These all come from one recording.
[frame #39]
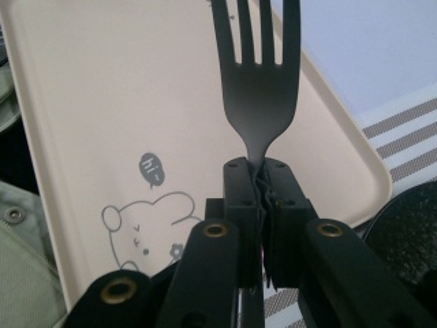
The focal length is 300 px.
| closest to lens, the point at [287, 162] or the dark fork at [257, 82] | the dark fork at [257, 82] |
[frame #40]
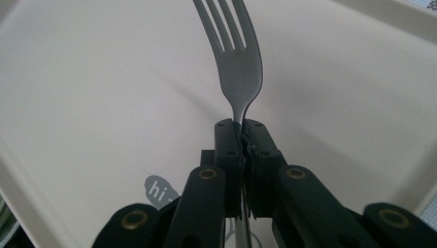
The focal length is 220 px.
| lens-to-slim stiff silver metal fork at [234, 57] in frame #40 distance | 3.6 inches |
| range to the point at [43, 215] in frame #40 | 6.9 inches |
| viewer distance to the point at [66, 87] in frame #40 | 7.8 inches |
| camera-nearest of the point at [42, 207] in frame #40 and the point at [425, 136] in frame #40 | the point at [425, 136] in frame #40 |
